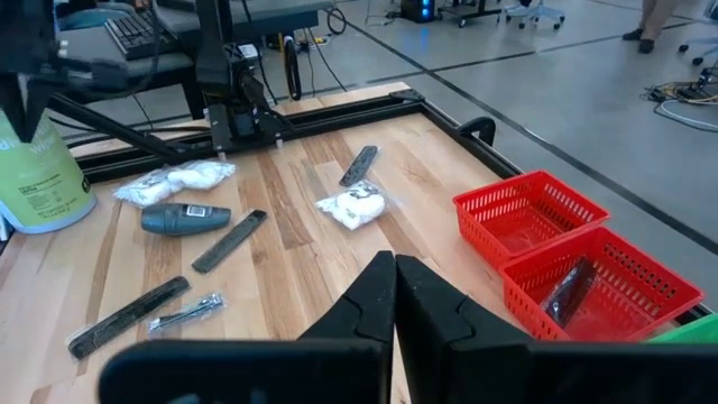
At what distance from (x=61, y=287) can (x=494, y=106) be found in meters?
2.977

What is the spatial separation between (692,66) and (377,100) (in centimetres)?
407.2

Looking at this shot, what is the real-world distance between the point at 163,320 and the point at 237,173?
29.5 cm

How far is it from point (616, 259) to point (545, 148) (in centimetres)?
222.0

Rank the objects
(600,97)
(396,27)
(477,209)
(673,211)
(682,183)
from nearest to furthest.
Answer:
(477,209)
(673,211)
(682,183)
(600,97)
(396,27)

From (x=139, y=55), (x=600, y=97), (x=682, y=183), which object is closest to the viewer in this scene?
(x=139, y=55)

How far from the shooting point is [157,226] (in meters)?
0.489

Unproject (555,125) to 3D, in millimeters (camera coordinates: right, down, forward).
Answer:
(1409, -566, 2618)

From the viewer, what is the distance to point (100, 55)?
0.985 m

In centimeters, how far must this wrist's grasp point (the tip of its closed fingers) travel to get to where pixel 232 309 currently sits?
35.8

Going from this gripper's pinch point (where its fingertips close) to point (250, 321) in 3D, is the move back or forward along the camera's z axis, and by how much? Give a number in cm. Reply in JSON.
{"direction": "forward", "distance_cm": 29.3}

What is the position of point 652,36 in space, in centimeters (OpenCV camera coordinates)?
(303.7, -173.9, 376.8)

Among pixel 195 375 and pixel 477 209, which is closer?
pixel 195 375

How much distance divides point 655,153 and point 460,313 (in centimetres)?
292.7

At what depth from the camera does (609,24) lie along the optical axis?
178.06 inches

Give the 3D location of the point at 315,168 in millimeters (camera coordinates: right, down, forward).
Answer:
(-77, -60, 634)

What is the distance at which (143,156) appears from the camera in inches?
26.25

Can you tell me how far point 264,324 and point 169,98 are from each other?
3.074 meters

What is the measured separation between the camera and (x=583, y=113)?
8.987ft

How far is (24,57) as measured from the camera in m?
0.316

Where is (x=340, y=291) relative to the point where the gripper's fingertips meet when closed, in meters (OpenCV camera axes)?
(-0.034, 0.084, 0.320)

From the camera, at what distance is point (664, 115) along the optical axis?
2668 mm

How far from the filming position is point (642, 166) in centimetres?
218.9

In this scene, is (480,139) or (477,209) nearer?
(477,209)

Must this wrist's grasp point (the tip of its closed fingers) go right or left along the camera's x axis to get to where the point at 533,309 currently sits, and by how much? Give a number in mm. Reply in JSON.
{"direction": "right", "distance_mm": 153}

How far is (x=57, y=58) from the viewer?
1.154 ft

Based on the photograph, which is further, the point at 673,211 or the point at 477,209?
the point at 673,211
